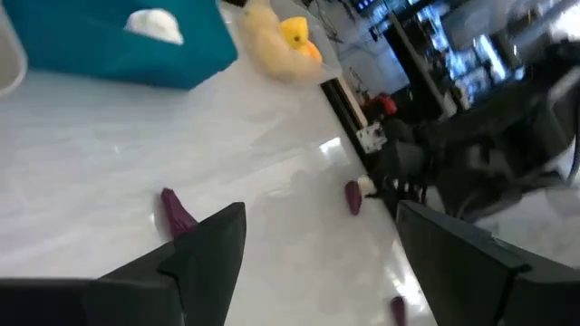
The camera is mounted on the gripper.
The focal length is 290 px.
State the gripper-frame displacement from the fingertips to the yellow fruit at [294, 25]. [centimetres]
=> left: 0.8 centimetres / up: 10.5 centimetres / forward: 40.2 centimetres
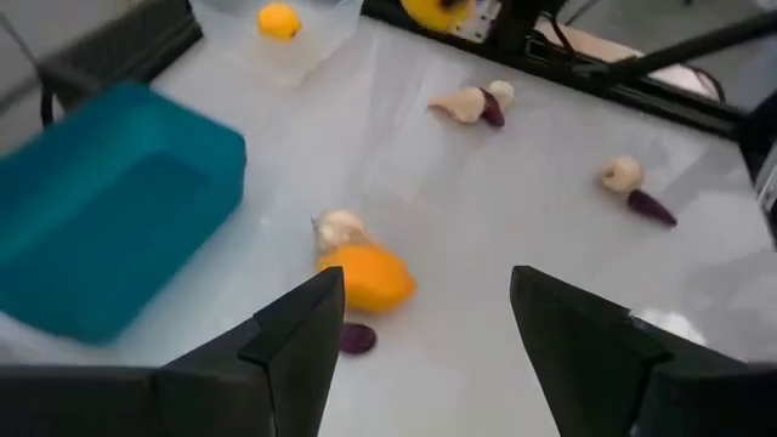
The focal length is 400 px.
State the gripper-frame displacement from the fingertips to the small purple vegetable at [492, 114]. [centimetres]
=> right: 10.9 centimetres / up: 1.6 centimetres / forward: 39.3 centimetres
